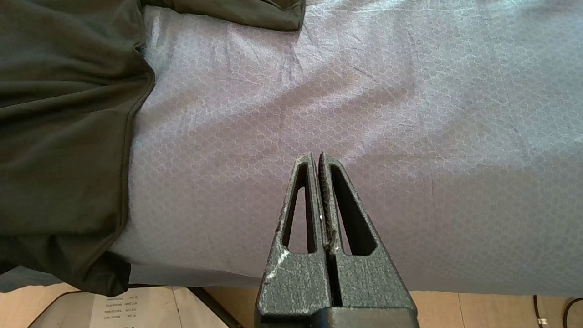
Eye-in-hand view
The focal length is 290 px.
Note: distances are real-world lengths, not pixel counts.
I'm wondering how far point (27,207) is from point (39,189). The direct distance between point (39,189) and point (27,207) works out to 0.019 meters.
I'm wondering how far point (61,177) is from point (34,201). The direct distance between point (34,201) and point (61,177) works out to 0.028 meters.
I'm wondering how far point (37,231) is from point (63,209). The direct distance between point (63,209) and point (37,231) works out to 0.028 meters.
